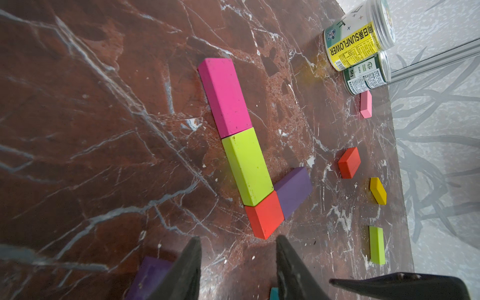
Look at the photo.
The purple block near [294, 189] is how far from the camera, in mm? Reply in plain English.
The z-distance from the camera to the purple block near [294, 189] is 179 mm.
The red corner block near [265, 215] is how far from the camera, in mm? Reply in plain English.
The z-distance from the camera to the red corner block near [265, 215] is 149 mm.
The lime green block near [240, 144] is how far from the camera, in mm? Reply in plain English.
The z-distance from the camera to the lime green block near [240, 144] is 142 mm.
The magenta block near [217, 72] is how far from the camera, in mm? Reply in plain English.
The z-distance from the camera to the magenta block near [217, 72] is 137 mm.
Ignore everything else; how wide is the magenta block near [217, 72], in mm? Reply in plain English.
The breadth of the magenta block near [217, 72] is about 31 mm.
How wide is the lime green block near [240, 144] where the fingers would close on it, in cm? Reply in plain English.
Side to side, the width of the lime green block near [240, 144] is about 3.2 cm.
